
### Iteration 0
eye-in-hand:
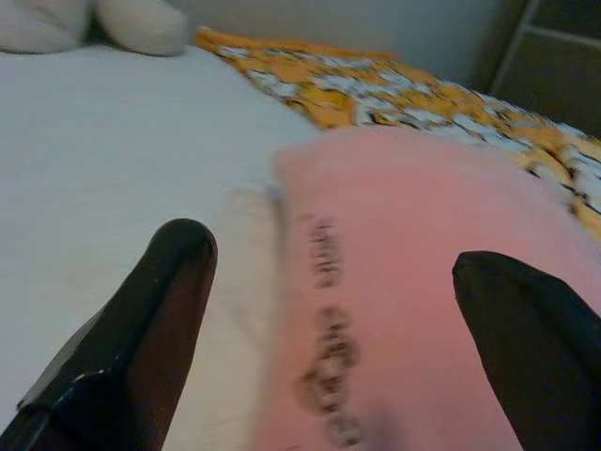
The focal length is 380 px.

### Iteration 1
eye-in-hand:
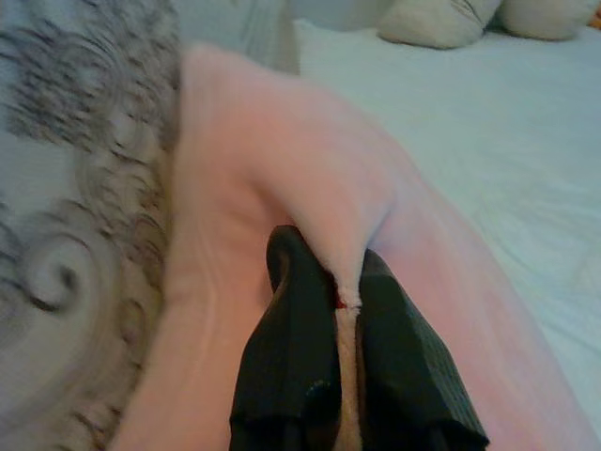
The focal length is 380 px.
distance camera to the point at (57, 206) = 12.1 cm
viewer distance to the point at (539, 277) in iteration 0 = 7.9 cm
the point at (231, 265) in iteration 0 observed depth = 37.3 cm
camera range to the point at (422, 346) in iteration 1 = 6.4 cm
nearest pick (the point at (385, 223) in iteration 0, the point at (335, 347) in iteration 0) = the point at (335, 347) in iteration 0
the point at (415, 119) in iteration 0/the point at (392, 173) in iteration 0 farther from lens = the point at (415, 119) in iteration 0
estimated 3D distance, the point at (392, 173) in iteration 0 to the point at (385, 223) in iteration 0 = 5.8 cm
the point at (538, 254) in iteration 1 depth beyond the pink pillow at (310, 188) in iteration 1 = 30.0 cm
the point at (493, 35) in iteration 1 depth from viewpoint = 95.2 cm
